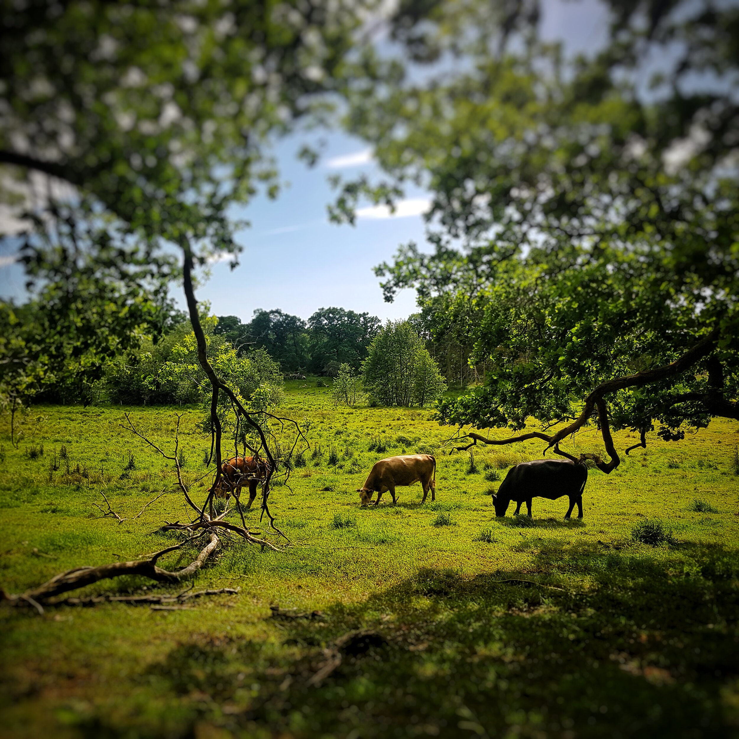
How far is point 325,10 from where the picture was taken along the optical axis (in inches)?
173

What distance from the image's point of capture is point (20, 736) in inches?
117

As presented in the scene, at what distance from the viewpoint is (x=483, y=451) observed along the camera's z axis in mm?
28188

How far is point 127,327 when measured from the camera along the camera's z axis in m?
7.41

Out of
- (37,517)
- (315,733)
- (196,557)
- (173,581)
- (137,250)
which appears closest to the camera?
(315,733)

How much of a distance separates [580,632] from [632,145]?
6225mm

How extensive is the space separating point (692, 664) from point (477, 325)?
661cm

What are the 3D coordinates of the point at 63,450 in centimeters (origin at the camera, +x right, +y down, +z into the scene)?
(-1499, 400, 2152)

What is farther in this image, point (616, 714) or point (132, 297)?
point (132, 297)

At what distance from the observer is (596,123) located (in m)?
4.57

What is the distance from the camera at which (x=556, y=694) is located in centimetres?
424

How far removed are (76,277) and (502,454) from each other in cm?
2513

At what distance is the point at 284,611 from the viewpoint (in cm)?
702

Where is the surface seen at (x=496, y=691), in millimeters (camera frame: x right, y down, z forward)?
(1268, 3214, 4379)

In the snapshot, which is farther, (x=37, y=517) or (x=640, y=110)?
(x=37, y=517)

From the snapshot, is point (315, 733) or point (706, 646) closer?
point (315, 733)

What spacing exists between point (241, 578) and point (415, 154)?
27.4 ft

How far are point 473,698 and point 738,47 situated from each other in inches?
255

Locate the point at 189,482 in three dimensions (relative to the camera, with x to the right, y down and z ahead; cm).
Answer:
(-823, 515, 2003)

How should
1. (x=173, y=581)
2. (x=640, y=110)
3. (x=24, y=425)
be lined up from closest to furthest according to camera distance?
1. (x=640, y=110)
2. (x=173, y=581)
3. (x=24, y=425)

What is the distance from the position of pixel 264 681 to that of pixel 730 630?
595 centimetres

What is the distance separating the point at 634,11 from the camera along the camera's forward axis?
4203 mm

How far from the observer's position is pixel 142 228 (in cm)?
564
